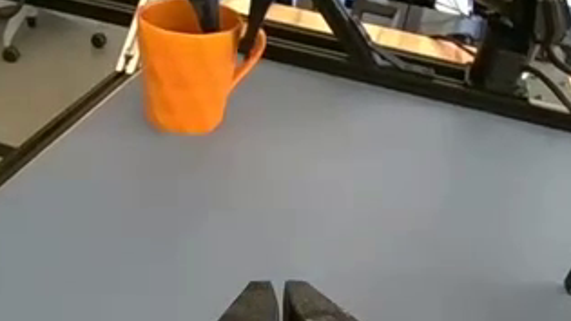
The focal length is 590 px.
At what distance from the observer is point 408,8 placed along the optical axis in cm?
274.2

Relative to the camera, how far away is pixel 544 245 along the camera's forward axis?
473 millimetres

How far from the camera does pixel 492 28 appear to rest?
0.644 meters

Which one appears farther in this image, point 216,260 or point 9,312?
point 216,260

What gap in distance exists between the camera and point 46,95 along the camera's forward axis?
7.847ft

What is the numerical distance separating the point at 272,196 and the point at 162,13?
198 mm

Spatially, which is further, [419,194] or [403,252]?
[419,194]

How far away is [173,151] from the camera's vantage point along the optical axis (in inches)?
20.12

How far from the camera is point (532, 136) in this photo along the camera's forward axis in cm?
63.0

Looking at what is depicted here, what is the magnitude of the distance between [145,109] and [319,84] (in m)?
0.207

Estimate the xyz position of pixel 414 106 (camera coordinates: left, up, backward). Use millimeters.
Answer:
(-136, 57, -656)

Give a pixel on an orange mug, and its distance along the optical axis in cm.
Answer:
[183,80], 50.7 cm

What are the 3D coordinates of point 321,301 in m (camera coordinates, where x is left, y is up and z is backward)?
(-0.006, -0.023, -0.096)

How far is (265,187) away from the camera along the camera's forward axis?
485mm

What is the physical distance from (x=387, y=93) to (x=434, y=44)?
122 mm

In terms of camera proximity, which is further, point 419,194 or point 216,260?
point 419,194

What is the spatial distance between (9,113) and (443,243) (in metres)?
2.144

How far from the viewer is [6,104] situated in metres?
2.276
